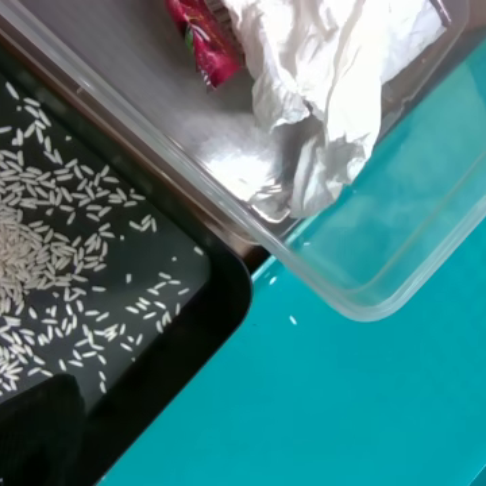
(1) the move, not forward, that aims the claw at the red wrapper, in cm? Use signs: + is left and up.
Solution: (3.0, 6.7)
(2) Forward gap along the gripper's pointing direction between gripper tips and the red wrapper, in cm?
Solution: 10.5
